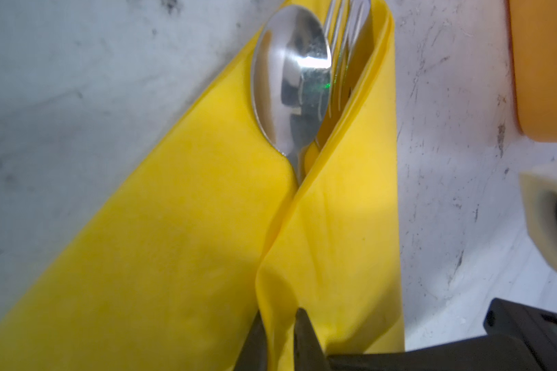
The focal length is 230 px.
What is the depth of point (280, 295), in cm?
9.4
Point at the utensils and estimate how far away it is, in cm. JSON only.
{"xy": [303, 59], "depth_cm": 8.1}
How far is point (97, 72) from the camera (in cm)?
6.5
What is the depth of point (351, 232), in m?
0.104
